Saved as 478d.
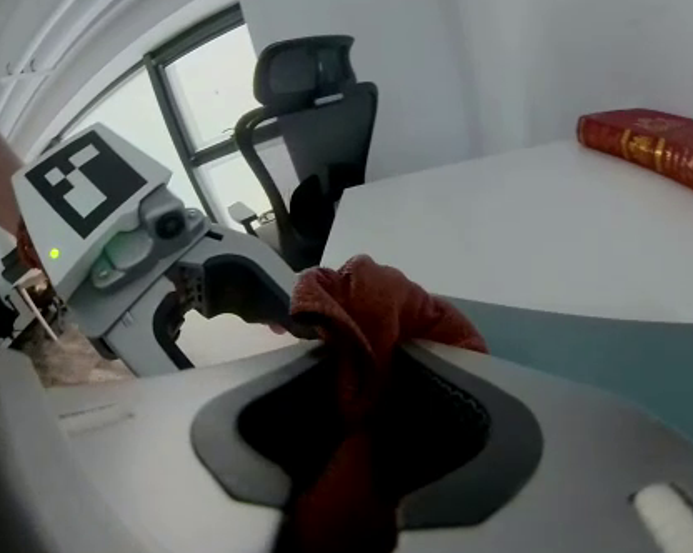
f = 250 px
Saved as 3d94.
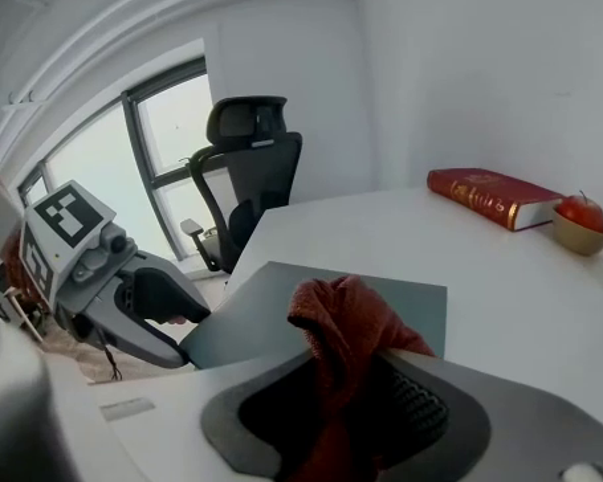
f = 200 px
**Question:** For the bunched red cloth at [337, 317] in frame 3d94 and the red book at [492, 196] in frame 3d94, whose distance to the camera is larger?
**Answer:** The red book, I'd say.

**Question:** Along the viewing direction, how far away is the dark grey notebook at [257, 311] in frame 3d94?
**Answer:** 0.195 m from the camera.

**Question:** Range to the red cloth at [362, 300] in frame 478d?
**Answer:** Approximately 0.107 m.

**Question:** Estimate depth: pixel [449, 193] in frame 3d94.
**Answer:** 0.359 m, roughly.

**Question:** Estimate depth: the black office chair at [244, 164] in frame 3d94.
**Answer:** About 0.842 m.

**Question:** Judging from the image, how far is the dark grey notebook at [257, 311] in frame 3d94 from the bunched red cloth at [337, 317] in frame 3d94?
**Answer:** Close to 0.122 m.

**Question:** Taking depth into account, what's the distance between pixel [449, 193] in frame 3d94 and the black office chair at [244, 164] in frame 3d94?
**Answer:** That's roughly 0.773 m.

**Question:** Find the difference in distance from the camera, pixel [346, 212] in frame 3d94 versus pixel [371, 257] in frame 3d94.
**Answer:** 0.160 m more distance.

